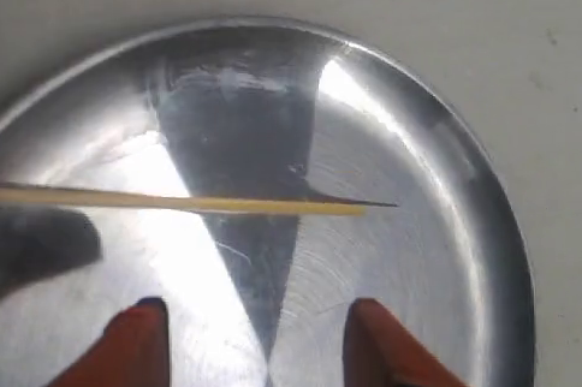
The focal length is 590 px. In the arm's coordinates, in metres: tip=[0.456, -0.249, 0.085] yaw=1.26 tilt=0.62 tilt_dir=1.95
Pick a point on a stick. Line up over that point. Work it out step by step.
Stick: at (136, 201)
Spot straight below the gripper: (138, 285)
Gap right in the picture ~ 0.000 m
Gap up in the picture ~ 0.027 m
Picture right, in the arm's axes = (cos(yaw), sin(yaw)) = (cos(1.26), sin(1.26)) = (0.306, 0.952)
Picture up, in the arm's axes = (-sin(yaw), cos(yaw)) = (-0.952, 0.306)
Move = gap right * picture right + gap up * picture up = 0.000 * (0.306, 0.952) + 0.027 * (-0.952, 0.306) = (-0.026, 0.008) m
Goal = tip + move = (0.456, -0.249) + (-0.026, 0.008) = (0.430, -0.241) m
Distance to move = sqrt((-0.026)**2 + 0.008**2) = 0.027 m
Lined up already (within 0.02 m)? 0.027 >= 0.02, so no
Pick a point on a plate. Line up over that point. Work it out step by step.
Plate: at (438, 196)
Spot straight below the gripper: (138, 285)
Gap right in the picture ~ 0.127 m
Gap up in the picture ~ 0.028 m
Picture right, in the arm's axes = (cos(yaw), sin(yaw)) = (cos(1.26), sin(1.26)) = (0.306, 0.952)
Picture up, in the arm's axes = (-sin(yaw), cos(yaw)) = (-0.952, 0.306)
Move = gap right * picture right + gap up * picture up = 0.127 * (0.306, 0.952) + 0.028 * (-0.952, 0.306) = (0.012, 0.129) m
Goal = tip + move = (0.456, -0.249) + (0.012, 0.129) = (0.468, -0.120) m
Distance to move = sqrt(0.012**2 + 0.129**2) = 0.130 m
Lined up already (within 0.02 m)? 0.130 >= 0.02, so no
